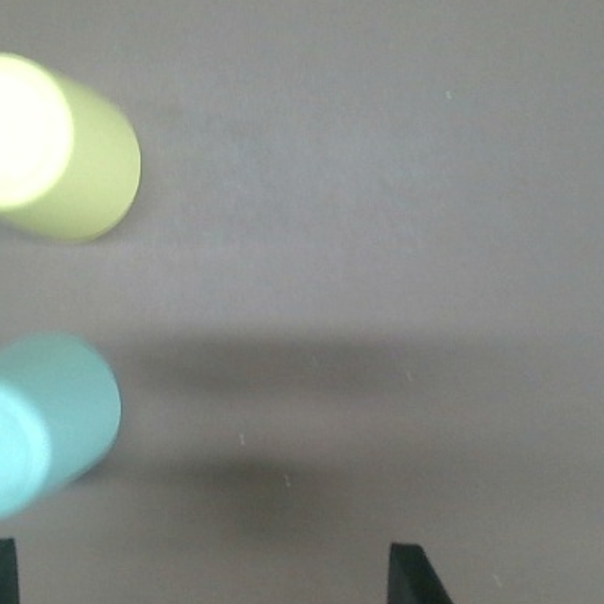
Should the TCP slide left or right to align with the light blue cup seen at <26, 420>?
Should be left.
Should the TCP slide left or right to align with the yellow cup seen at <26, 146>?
Should be left.
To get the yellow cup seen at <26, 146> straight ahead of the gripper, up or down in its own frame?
Move up.
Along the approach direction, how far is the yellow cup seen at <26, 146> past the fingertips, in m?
Approximately 0.083 m.
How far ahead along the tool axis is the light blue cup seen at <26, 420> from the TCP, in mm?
80 mm more.
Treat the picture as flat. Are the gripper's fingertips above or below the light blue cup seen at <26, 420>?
In the picture, the gripper's fingertips are below the light blue cup seen at <26, 420>.
